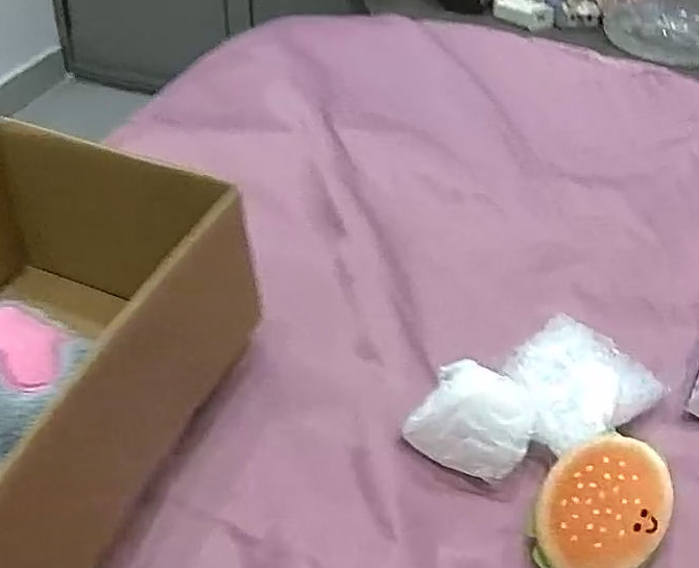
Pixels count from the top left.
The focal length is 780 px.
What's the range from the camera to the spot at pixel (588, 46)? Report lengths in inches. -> about 26.3 inches
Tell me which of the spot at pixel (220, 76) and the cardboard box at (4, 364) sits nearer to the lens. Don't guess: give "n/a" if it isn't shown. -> the cardboard box at (4, 364)
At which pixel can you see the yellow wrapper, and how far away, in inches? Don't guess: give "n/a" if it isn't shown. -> n/a
